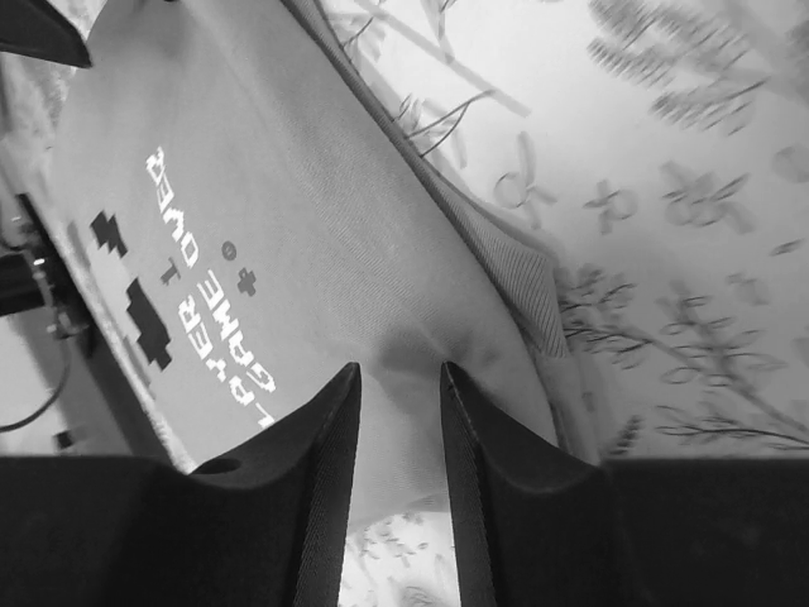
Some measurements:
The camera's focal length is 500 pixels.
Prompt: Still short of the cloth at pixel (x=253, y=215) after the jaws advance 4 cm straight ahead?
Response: Yes.

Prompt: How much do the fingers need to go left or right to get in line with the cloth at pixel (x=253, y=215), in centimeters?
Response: left: 5

